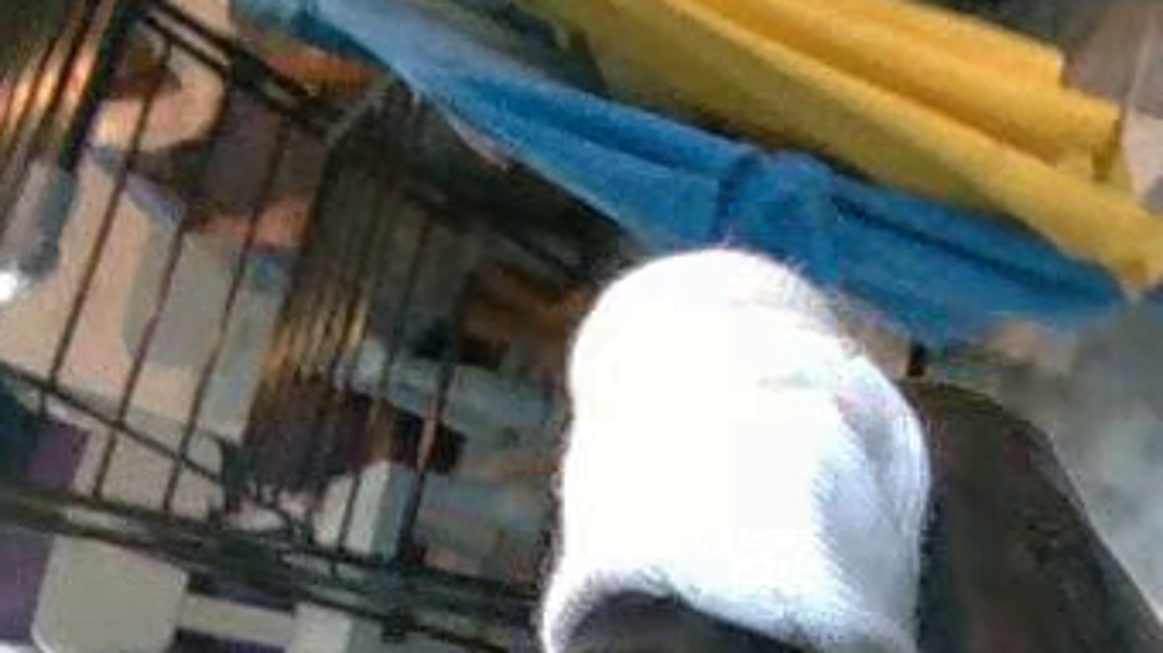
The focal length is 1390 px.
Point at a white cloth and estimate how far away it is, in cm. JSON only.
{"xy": [747, 459], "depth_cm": 6.5}
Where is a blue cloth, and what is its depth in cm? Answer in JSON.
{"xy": [952, 271], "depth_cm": 82.9}
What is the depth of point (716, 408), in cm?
6.8
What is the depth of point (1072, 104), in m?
0.894
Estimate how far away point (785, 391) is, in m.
0.069
